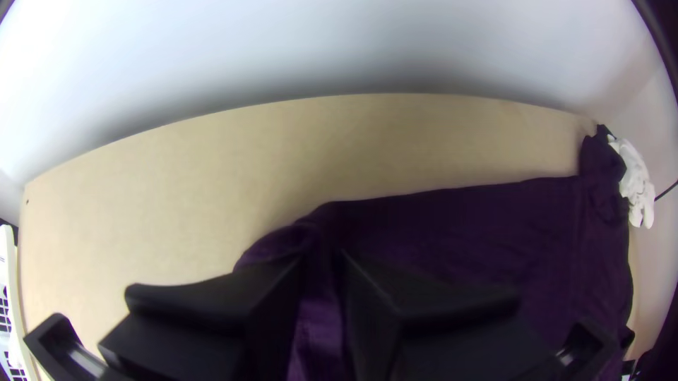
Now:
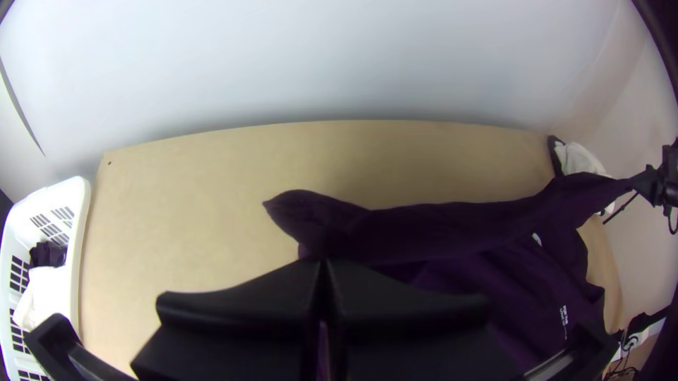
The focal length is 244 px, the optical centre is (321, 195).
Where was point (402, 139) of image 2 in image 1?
[459, 133]
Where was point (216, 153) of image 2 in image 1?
[124, 186]
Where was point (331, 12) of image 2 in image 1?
out of view
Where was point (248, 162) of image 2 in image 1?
[169, 205]
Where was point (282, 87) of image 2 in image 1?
[246, 40]
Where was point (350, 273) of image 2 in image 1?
on the gripper
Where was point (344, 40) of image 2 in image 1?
out of view
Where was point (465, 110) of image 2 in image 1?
[515, 79]
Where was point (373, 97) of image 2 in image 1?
[399, 51]
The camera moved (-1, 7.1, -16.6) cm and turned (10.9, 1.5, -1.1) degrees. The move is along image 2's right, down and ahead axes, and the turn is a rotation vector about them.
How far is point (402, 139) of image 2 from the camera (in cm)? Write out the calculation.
Match in image 1: (459, 133)
Lens distortion: too large to triangulate
Depth by eye: about 35.6 cm
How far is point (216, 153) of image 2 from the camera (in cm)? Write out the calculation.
Match in image 1: (124, 186)
Lens distortion: too large to triangulate
Depth by eye: about 29.7 cm
